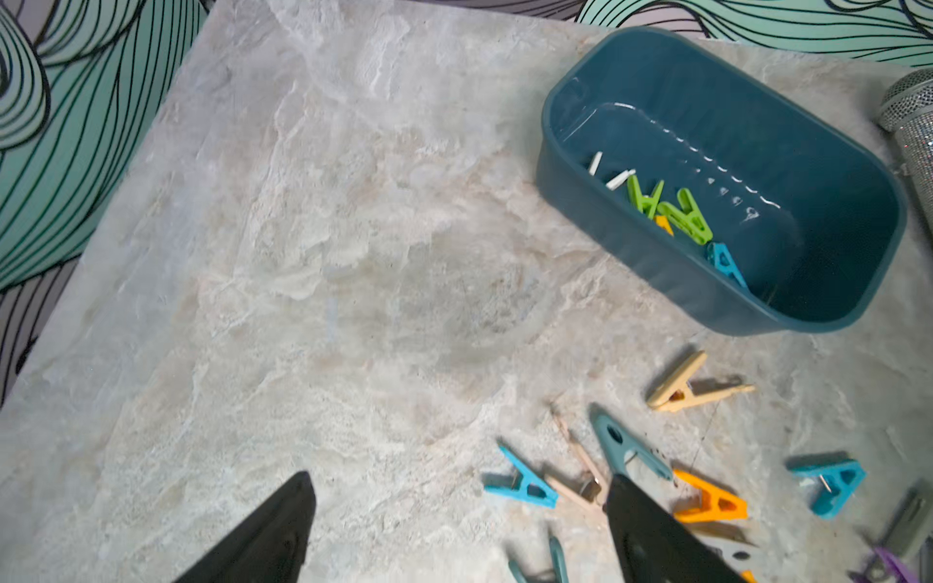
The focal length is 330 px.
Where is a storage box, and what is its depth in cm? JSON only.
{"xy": [605, 242], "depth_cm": 26.9}
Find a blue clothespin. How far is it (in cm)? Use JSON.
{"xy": [523, 485], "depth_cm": 21.6}
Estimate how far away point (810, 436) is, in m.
0.238
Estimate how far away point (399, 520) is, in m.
0.216
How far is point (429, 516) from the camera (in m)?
0.217
